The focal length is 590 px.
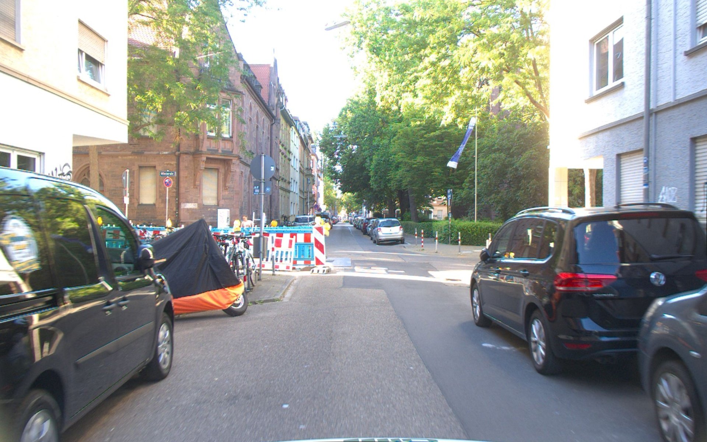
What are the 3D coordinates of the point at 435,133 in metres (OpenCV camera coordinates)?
(5.26, -5.47, 40.92)

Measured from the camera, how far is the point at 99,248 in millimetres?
4008

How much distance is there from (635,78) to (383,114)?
4503 cm

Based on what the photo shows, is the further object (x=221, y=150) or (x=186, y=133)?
(x=221, y=150)

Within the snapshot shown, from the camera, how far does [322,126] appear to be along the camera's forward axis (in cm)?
7280

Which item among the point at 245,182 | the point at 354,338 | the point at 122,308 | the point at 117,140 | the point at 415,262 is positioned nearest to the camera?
the point at 122,308

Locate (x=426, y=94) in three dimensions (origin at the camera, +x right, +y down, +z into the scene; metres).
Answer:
(2.91, -5.09, 25.76)

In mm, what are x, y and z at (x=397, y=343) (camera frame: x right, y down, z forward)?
(464, 1485, 7333)

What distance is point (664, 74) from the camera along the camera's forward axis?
1085cm

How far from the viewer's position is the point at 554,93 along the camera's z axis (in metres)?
16.6

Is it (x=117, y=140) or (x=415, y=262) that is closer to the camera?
(x=117, y=140)

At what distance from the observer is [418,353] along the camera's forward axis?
688 cm

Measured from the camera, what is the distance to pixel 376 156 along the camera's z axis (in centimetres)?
4907

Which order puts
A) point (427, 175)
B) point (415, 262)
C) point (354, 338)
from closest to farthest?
point (354, 338) < point (415, 262) < point (427, 175)

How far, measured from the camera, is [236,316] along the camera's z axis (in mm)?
9266

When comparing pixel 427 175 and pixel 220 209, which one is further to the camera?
pixel 427 175

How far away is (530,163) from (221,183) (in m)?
17.4

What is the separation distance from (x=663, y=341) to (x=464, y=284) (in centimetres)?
1043

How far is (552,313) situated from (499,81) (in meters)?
15.4

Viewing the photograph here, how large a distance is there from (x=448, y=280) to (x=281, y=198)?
46221mm

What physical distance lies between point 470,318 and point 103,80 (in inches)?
459

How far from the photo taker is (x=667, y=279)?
17.1 feet

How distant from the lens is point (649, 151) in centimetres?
1113
